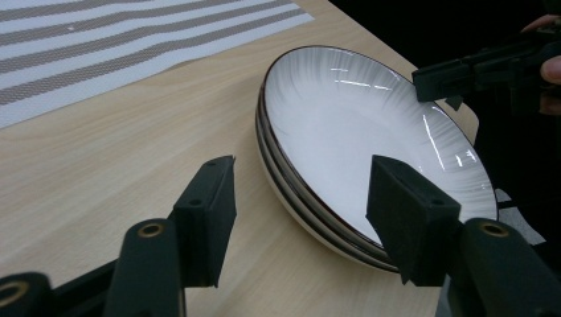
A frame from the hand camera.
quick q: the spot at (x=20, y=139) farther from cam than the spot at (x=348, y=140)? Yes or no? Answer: No.
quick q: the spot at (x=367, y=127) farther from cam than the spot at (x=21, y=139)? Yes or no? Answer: Yes.
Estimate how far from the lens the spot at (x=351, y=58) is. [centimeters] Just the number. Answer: 24.5
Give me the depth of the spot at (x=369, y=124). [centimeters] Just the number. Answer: 25.1
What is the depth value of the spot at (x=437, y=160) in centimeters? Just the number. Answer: 24.0
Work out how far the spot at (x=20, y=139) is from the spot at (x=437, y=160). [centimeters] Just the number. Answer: 28.4
